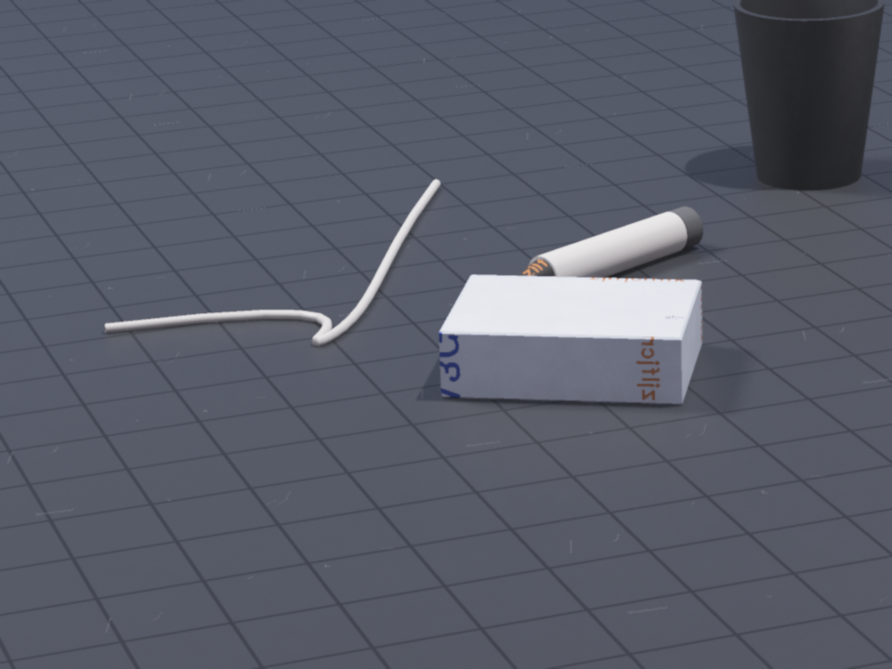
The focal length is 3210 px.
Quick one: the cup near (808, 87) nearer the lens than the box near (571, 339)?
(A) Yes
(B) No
(B) No
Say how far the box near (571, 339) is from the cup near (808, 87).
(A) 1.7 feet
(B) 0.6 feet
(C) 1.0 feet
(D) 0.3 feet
(C) 1.0 feet
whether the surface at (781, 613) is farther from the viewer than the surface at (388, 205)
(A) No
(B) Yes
(A) No
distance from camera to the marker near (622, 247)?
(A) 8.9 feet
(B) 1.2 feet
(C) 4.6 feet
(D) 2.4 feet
(C) 4.6 feet
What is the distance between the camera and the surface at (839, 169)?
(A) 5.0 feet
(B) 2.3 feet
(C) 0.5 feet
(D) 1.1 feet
(A) 5.0 feet
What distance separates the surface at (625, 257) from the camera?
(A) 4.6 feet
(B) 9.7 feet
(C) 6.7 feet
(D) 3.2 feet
(A) 4.6 feet
